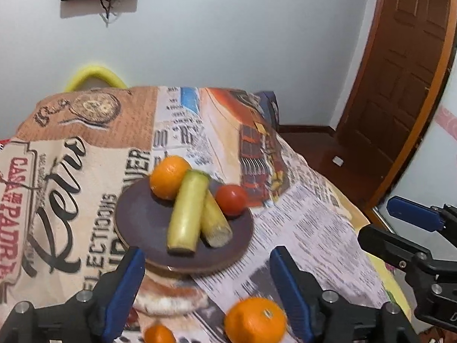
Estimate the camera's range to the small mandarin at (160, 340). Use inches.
7.0 inches
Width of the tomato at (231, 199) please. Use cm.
4.5 centimetres
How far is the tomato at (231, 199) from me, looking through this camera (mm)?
324 millimetres
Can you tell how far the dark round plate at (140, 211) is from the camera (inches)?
12.4 inches
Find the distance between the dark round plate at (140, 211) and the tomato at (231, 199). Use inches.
5.1 inches
